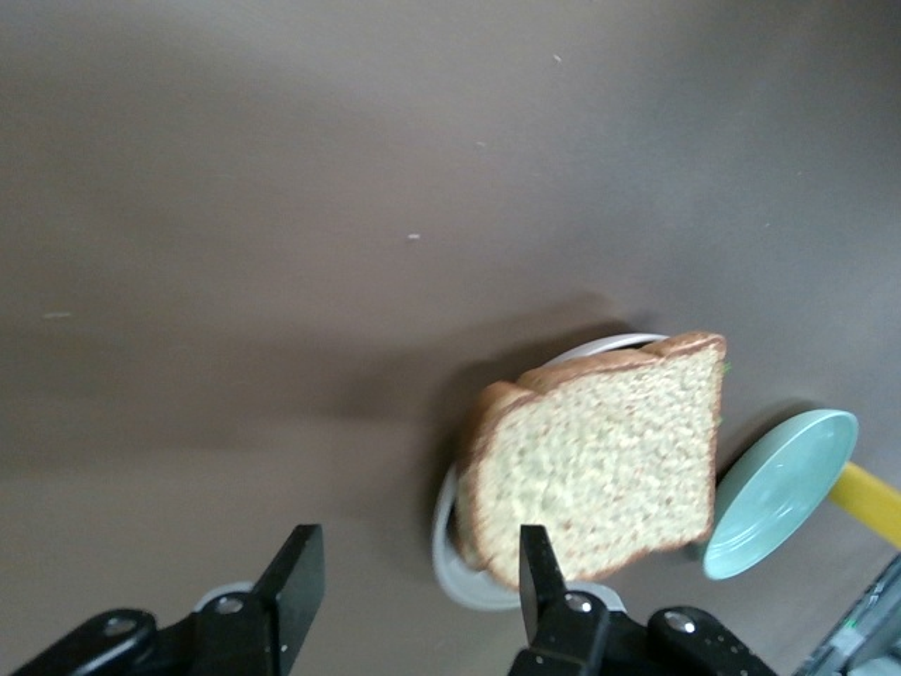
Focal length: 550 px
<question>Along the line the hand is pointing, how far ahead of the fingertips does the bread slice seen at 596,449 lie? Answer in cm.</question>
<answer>11.0 cm</answer>
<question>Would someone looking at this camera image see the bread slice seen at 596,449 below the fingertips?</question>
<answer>no</answer>
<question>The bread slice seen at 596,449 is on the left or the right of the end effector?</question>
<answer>right</answer>
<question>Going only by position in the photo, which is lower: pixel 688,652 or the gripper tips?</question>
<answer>pixel 688,652</answer>
